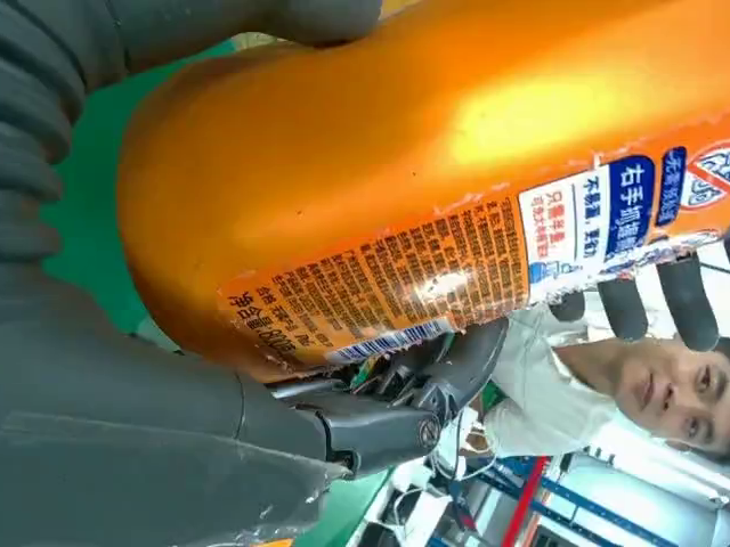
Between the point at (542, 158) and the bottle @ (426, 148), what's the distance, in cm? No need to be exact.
approx 2 centimeters
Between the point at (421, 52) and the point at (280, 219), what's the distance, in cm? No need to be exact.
approx 4 centimeters
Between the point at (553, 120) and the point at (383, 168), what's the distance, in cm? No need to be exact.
approx 3 centimeters
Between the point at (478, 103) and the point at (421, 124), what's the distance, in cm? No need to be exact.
approx 1 centimeter
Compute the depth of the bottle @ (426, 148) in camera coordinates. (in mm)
The depth is 92 millimeters.
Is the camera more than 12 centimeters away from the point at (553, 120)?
No.
